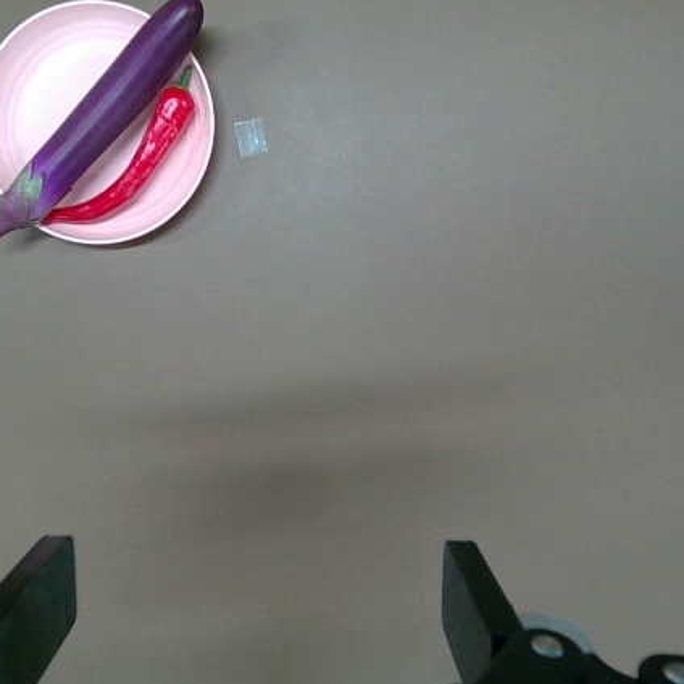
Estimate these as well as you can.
**Please estimate how far the eggplant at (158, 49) lies ahead of the gripper tips along its pointing axis. Measure in cm. Roughly is fine. Return JSON.**
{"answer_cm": 34}

**Left or right of the claw is the eggplant? Return JSON.**
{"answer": "left"}

**how much further does the gripper need to advance to be level with the red chili pepper
Measure in cm. Roughly is fine. Return JSON.**
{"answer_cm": 37}

**Per the end effector's camera, does it need to go up or down to point at the eggplant? Return JSON.**
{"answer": "up"}

**Q: in the end effector's frame, how should the end effector translate to align with the red chili pepper? Measure in cm. Roughly is fine. Return JSON. Positive means left and up.**
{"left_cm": 9, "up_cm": 20}

